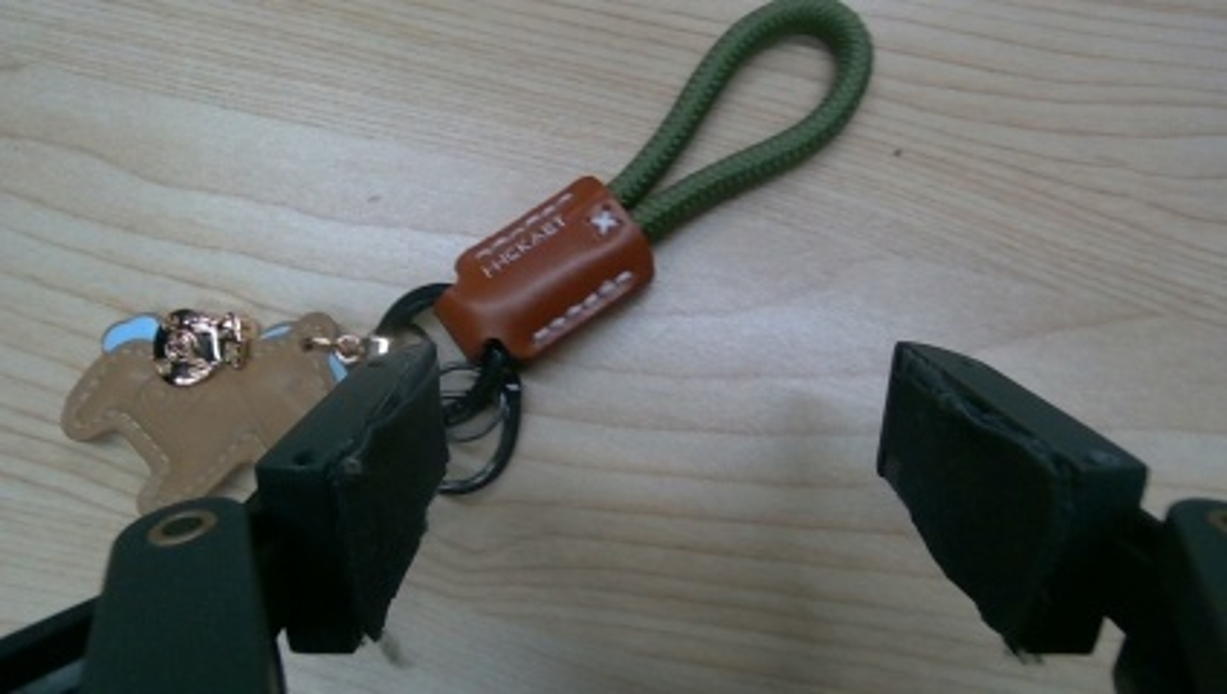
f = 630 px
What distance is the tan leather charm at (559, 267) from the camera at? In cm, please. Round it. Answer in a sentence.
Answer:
From the viewpoint of this photo, the tan leather charm at (559, 267) is 11 cm away.
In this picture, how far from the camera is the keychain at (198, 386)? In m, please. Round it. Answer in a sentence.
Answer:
The keychain at (198, 386) has a depth from the camera of 0.12 m.
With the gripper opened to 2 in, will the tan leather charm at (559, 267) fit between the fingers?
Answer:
Yes.
